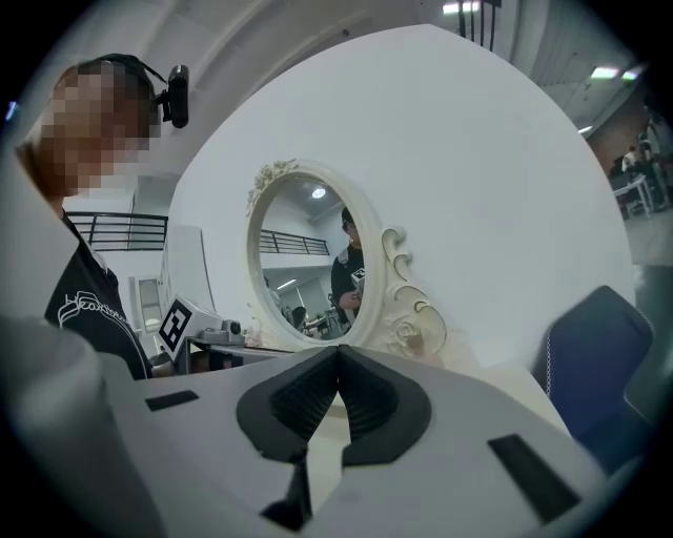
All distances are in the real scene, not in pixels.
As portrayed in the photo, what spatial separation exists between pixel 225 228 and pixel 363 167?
770 millimetres

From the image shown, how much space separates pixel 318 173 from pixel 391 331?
0.463 metres

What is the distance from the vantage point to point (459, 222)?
0.292 metres

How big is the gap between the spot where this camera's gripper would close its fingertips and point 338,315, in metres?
0.355

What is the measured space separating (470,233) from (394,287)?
0.683 ft

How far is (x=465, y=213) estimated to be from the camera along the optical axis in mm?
284

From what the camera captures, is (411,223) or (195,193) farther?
(195,193)

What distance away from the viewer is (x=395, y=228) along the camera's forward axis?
0.330m

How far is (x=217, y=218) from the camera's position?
2.661 ft

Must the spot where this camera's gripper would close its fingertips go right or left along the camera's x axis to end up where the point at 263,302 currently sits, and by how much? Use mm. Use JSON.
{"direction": "left", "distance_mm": 276}

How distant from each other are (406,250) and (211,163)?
1491 mm

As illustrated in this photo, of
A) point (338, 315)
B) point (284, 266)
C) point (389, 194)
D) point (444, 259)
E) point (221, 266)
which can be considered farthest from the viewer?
point (221, 266)

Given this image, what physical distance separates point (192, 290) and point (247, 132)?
1.012 metres

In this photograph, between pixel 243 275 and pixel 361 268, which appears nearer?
pixel 361 268

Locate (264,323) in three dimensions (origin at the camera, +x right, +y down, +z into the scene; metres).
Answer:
(-0.275, 0.211, 0.557)

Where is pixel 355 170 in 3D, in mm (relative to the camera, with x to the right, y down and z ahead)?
(52, -261, 386)

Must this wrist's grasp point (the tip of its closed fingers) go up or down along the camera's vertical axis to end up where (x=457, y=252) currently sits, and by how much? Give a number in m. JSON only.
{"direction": "up", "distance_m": 0.086}

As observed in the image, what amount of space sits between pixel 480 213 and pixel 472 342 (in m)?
0.285

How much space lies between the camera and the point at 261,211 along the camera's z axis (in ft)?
1.927

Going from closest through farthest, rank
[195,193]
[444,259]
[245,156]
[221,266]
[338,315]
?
[444,259] → [338,315] → [245,156] → [221,266] → [195,193]

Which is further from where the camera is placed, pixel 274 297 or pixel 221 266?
pixel 221 266

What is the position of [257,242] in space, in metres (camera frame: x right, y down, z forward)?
(-0.332, -0.107, 0.620)

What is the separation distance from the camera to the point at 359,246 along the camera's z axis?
40.8cm

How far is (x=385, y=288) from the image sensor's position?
348mm

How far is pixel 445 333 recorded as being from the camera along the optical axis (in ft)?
0.939

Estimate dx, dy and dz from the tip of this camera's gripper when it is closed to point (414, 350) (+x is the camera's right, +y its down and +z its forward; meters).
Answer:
(0.184, 0.134, 0.208)

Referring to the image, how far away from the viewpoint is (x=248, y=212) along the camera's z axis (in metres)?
0.569
